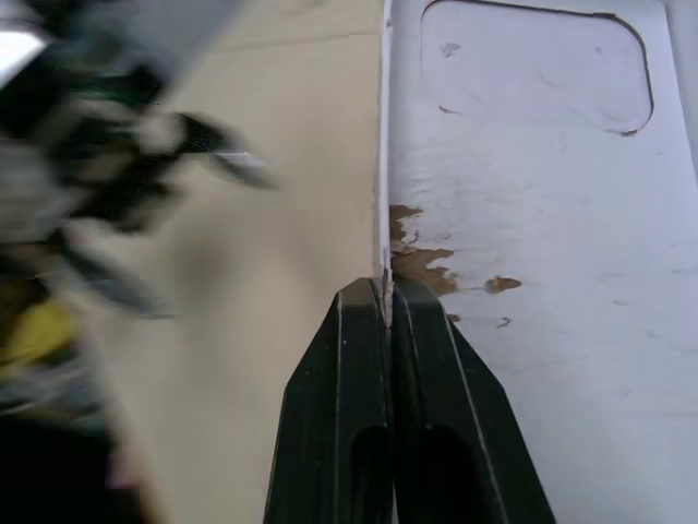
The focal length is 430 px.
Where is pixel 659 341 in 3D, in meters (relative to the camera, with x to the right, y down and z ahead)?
(0.085, 0.021, 0.114)

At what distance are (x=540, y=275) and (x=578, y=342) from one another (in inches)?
0.77

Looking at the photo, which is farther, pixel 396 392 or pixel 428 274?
pixel 428 274

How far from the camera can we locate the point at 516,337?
0.110 metres

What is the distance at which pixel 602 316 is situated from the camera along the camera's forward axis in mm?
115

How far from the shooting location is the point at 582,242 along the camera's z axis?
0.122 meters

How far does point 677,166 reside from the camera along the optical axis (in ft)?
0.436

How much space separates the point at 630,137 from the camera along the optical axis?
0.440 feet

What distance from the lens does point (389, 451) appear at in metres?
0.060

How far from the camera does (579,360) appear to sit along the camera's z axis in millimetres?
110

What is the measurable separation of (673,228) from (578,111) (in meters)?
0.045

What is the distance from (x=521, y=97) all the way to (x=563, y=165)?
25mm

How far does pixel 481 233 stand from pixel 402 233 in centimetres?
2.2

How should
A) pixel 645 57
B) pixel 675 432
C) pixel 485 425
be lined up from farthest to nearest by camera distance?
pixel 645 57 → pixel 675 432 → pixel 485 425

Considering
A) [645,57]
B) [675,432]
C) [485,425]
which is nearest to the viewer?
[485,425]

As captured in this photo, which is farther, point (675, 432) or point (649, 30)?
point (649, 30)

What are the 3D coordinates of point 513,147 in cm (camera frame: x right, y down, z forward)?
(5.1, -3.4, 12.8)

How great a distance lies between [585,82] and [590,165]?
0.100ft

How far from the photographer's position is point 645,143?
13.4 cm

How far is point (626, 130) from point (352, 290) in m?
0.112

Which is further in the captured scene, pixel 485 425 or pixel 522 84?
pixel 522 84

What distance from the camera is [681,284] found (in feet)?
0.395

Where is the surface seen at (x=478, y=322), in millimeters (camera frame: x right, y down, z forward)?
(35, 16, 111)
